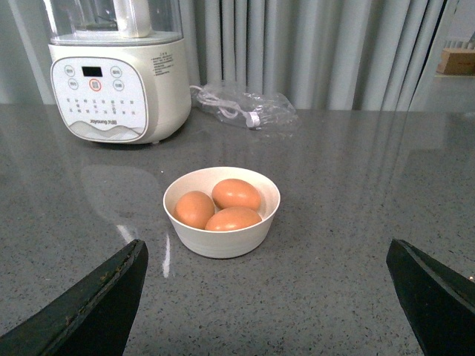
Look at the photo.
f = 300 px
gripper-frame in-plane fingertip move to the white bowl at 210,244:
Left 0.034 m, then down 0.115 m
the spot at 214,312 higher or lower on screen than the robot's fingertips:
Lower
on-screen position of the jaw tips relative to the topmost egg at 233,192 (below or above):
Below
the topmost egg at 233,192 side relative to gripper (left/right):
Left
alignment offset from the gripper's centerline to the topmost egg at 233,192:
Left 0.014 m, then down 0.104 m
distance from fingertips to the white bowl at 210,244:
0.177 m
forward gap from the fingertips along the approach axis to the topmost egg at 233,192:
0.201 m
